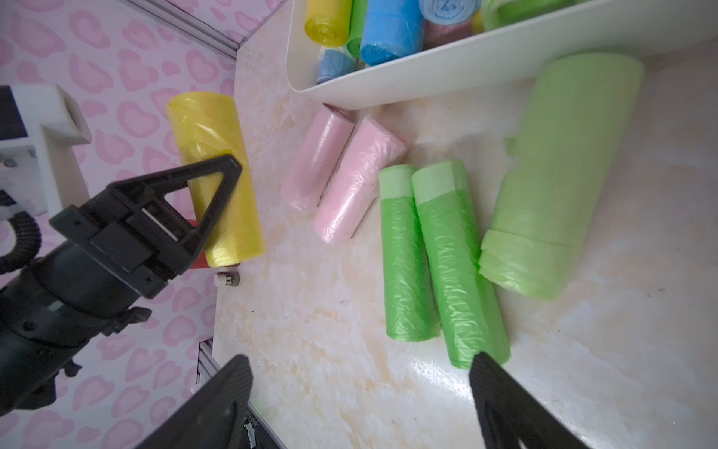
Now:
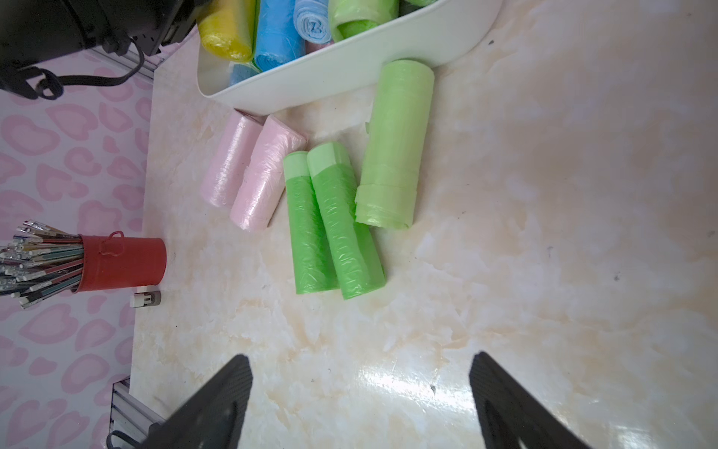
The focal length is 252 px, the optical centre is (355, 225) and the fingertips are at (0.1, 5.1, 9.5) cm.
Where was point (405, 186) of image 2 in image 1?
[568, 243]
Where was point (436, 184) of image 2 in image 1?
[610, 236]
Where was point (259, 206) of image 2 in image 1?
[345, 219]
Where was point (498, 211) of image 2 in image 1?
out of view
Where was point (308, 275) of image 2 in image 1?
[405, 320]
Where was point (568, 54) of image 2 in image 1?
out of view
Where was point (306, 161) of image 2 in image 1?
[411, 180]
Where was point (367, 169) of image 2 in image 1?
[506, 210]
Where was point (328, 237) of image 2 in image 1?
[434, 279]
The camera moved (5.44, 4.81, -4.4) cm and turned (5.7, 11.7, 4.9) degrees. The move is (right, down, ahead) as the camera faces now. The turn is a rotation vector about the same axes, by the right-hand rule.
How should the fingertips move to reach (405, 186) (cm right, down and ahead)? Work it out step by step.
Match in image 1: (568, 243)
Lens distortion: small
Without the rotation = (568, 243) rotated by (-5.7, -11.7, -4.9) degrees = (495, 250)
Shift in x = 495 - 405 = 90 px
Pixels from centre = 495 - 355 = 140 px
Depth = (focal length * move right - pixels from centre * move ahead) / shift = (252 * 5.44 - 140 * (-4.4)) / 90 = (1370.88 - (-616)) / 90 = 1986.88 / 90 = 22.1 cm
Right of the camera ≈ 4.4 cm
Down from the camera ≈ -3.2 cm
Offset = (right, down, depth) - fingertips = (4.4, -3.2, 22.1) - (0.1, 5.1, 9.5) = (4.3, -8.3, 12.6) cm
Is that point where the fingertips would close? no
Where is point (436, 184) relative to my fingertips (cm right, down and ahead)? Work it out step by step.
Match in image 1: (610, 236)
Lens distortion: small
Without the rotation = (610, 236) rotated by (-5.7, -11.7, -4.9) degrees = (525, 241)
Shift in x = 525 - 436 = 89 px
Pixels from centre = 525 - 355 = 170 px
Depth = (focal length * move right - pixels from centre * move ahead) / shift = (252 * 5.44 - 170 * (-4.4)) / 89 = (1370.88 - (-748)) / 89 = 2118.88 / 89 = 23.8 cm
Right of the camera ≈ 7.6 cm
Down from the camera ≈ -3.6 cm
Offset = (right, down, depth) - fingertips = (7.6, -3.6, 23.8) - (0.1, 5.1, 9.5) = (7.5, -8.7, 14.3) cm
Is that point where the fingertips would close? no
